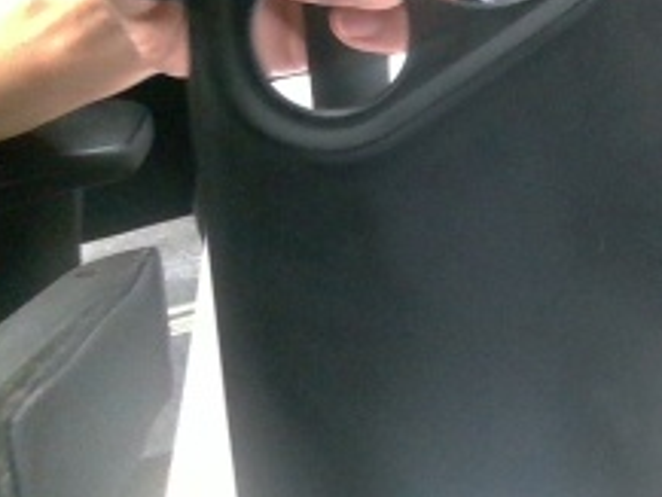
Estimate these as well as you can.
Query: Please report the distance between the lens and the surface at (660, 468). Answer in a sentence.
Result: The camera's distance to the surface at (660, 468) comes out to 8.4cm.
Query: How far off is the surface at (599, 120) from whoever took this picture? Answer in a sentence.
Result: The distance between the lens and the surface at (599, 120) is 7.7cm.
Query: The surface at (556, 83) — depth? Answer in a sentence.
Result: As far as I can tell, the surface at (556, 83) is 7.6cm from the camera.
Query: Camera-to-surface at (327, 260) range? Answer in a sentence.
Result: The surface at (327, 260) has a depth from the camera of 8.2cm.
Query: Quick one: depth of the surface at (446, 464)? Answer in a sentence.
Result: Seen from the camera, the surface at (446, 464) lies at a depth of 8.5cm.
